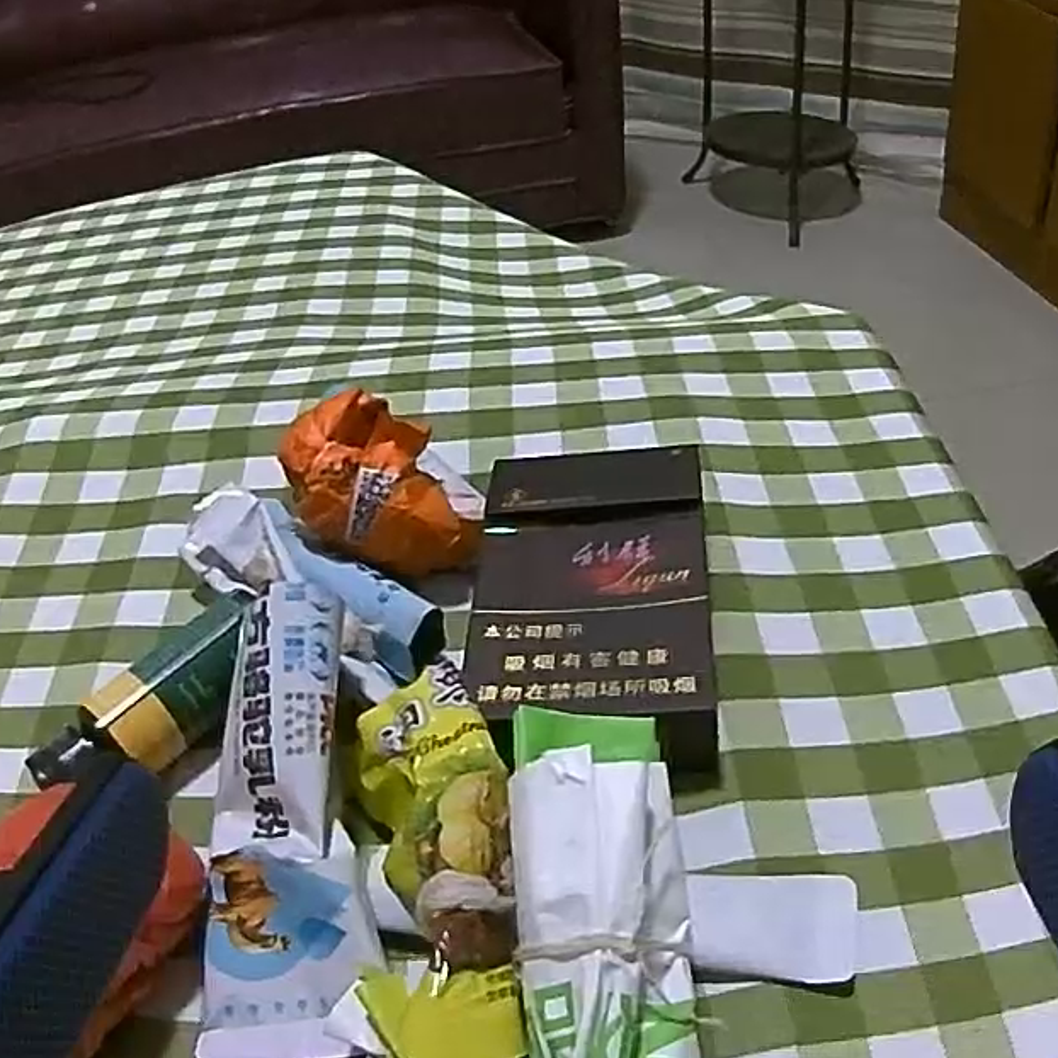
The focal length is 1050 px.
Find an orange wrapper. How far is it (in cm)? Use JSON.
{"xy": [366, 500], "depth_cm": 25.9}
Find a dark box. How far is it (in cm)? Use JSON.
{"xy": [592, 577], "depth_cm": 24.3}
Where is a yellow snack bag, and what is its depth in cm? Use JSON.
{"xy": [432, 791], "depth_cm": 18.9}
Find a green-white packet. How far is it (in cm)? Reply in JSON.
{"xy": [602, 915], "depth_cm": 16.1}
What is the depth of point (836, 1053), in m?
0.168
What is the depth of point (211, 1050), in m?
0.170
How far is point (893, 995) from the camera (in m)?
0.176
